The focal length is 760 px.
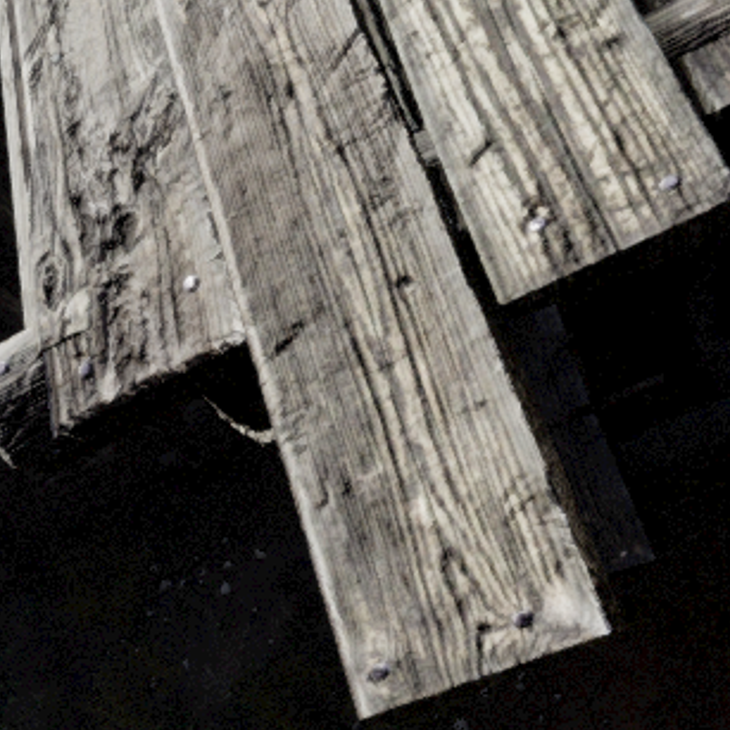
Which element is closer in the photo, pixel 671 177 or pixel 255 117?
pixel 671 177

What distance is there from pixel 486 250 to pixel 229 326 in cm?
58

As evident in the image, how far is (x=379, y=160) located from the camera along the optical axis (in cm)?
156

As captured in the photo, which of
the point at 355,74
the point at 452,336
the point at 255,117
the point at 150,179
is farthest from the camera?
the point at 150,179

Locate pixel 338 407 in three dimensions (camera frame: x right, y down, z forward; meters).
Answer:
(-0.04, 0.07, 1.51)

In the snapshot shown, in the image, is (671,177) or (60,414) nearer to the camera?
(671,177)

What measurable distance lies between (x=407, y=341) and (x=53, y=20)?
1.43 meters

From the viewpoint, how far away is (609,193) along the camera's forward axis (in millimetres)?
1325

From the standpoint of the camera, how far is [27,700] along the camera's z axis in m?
7.81

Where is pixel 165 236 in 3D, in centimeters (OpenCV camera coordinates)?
(-44, -30, 179)

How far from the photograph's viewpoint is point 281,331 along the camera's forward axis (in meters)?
1.59

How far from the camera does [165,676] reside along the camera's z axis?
278 inches

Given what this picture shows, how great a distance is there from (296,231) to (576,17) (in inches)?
28.4

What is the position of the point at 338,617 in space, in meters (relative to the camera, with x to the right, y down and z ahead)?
(-0.03, 0.44, 1.48)

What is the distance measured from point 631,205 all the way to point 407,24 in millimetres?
655

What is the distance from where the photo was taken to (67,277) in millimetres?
1875

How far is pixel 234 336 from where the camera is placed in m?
1.66

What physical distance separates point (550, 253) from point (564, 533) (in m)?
0.49

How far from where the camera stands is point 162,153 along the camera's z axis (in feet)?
6.04

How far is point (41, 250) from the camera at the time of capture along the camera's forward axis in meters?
1.94

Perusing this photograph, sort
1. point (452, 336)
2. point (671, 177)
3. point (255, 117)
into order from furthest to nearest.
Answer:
point (255, 117)
point (452, 336)
point (671, 177)

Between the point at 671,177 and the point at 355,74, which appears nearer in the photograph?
the point at 671,177

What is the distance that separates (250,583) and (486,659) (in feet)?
20.0
